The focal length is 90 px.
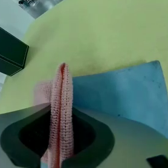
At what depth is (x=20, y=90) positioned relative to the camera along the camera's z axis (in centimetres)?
18.6

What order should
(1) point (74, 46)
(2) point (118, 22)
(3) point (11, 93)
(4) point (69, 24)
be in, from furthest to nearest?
(3) point (11, 93)
(4) point (69, 24)
(1) point (74, 46)
(2) point (118, 22)

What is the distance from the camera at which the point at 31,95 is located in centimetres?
16.4

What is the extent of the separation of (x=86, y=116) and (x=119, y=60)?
0.231 ft

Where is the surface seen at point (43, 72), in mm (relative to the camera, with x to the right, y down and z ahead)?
(-76, -21, 163)

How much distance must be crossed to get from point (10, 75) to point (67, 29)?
0.733 feet

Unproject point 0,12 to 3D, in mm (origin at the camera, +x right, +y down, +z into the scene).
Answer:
(-619, -524, 365)

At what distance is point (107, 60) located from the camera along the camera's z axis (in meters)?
0.113

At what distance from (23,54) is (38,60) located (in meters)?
0.080

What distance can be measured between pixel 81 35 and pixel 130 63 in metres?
0.091

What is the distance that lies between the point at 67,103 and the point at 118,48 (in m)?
0.087

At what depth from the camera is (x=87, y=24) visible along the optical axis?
140 millimetres

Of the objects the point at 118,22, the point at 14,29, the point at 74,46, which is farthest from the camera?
the point at 14,29

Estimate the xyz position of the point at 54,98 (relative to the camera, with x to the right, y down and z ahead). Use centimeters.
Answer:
(-3.1, 1.6, 9.5)

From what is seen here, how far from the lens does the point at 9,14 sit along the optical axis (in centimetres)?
42.6

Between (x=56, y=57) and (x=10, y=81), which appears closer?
(x=56, y=57)

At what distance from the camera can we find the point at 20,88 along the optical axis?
0.187 m

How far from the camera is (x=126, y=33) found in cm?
10.6

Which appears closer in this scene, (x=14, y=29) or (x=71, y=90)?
(x=71, y=90)

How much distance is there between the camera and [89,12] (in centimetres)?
14.4

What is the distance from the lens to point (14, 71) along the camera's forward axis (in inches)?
8.33

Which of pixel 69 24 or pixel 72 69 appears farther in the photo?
pixel 69 24

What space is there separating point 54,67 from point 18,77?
136 millimetres
